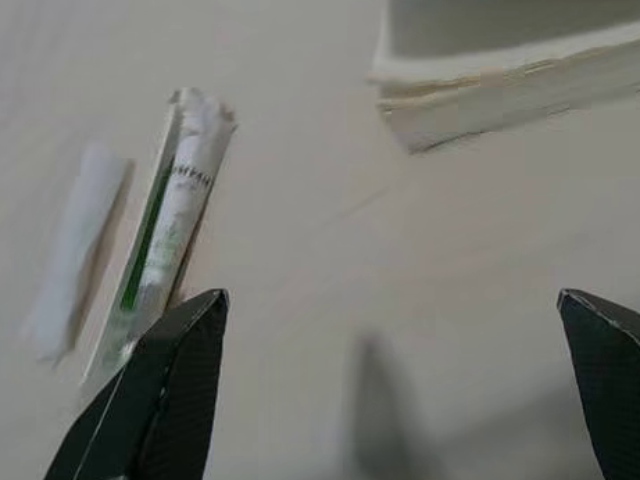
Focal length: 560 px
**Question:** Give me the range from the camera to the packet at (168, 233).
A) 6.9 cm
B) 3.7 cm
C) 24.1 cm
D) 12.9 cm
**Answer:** C)

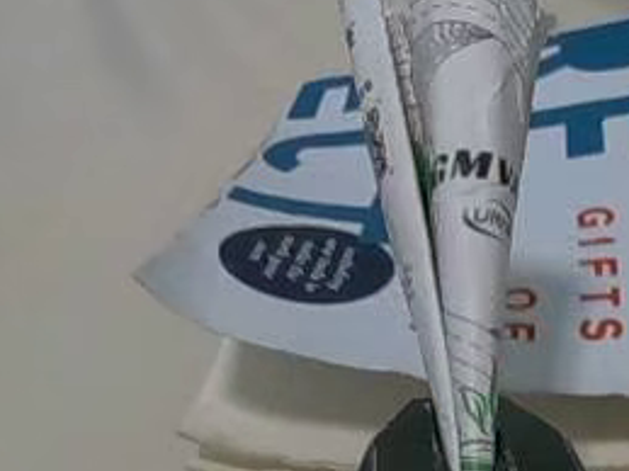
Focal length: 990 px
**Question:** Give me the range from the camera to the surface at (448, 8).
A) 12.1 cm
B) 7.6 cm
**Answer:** A)

